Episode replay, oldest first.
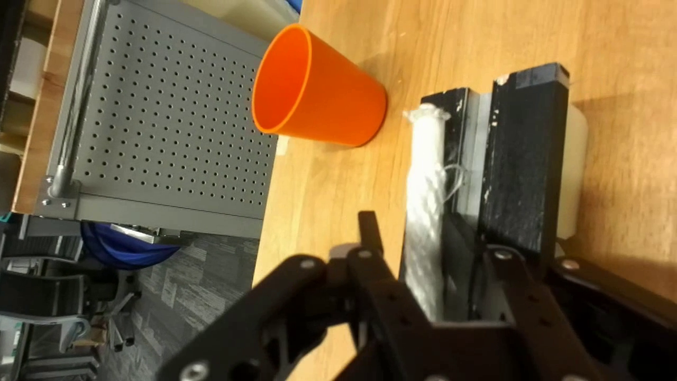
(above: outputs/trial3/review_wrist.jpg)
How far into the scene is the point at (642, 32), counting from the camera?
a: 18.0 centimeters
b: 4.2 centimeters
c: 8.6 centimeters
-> a
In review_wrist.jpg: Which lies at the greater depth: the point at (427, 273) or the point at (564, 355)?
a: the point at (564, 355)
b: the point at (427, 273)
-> b
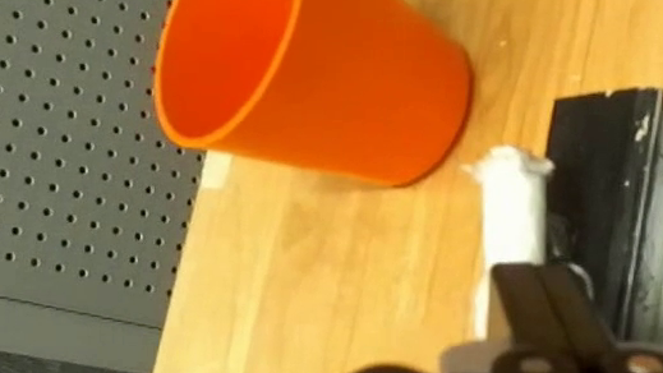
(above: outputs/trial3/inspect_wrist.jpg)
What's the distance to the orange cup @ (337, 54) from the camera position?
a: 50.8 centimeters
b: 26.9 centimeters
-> b
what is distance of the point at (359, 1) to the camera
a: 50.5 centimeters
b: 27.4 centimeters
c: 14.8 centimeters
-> b
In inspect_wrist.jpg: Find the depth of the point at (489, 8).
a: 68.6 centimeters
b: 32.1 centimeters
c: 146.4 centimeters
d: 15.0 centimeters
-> b
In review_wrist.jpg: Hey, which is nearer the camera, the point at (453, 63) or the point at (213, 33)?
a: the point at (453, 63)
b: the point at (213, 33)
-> a
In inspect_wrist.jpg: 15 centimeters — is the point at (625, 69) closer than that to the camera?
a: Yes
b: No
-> b
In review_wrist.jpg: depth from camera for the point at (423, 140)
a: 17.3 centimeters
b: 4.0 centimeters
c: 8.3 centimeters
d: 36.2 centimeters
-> a
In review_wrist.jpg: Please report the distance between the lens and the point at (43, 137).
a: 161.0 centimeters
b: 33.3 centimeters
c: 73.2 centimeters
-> c
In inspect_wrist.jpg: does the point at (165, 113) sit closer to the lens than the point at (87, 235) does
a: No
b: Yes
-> b
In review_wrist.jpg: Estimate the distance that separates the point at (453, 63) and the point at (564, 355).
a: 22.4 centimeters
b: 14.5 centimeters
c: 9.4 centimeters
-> a
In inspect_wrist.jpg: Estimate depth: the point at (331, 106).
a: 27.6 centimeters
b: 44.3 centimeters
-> a
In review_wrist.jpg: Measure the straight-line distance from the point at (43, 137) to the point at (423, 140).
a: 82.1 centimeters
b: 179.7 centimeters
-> a
